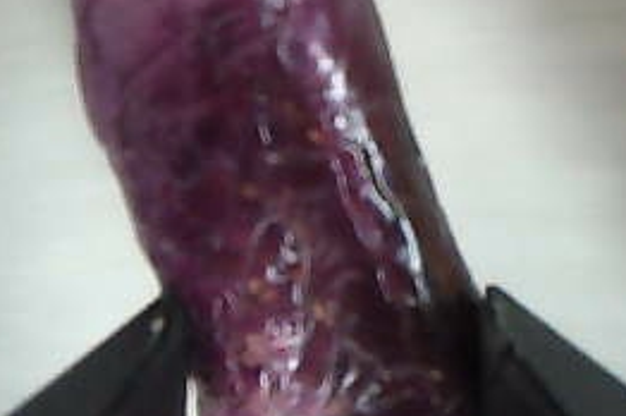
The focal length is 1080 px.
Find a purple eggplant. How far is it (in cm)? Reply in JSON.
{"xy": [271, 202], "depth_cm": 11.7}
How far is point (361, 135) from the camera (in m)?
0.118
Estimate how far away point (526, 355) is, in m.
0.106
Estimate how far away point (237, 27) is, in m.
0.116
